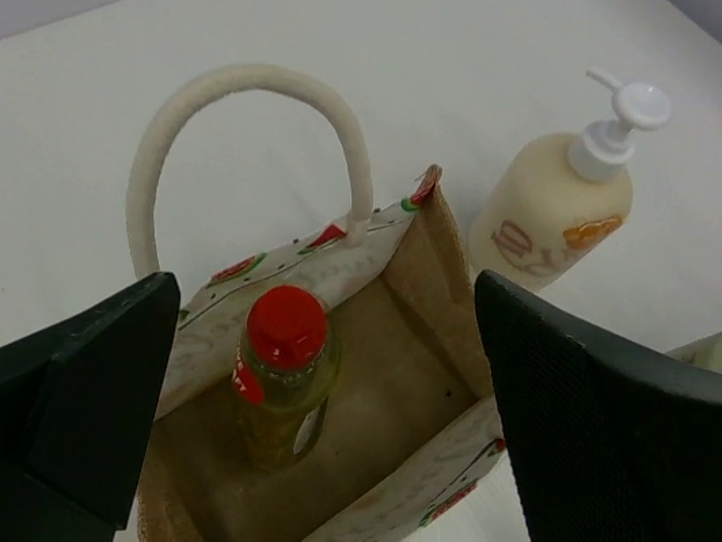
the canvas bag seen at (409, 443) left-right relation to gripper: right
lateral gap from the gripper to the cream pump bottle: right 14.3 centimeters
the cream loop handle left/right of gripper: left
lateral correction for the red cap: left
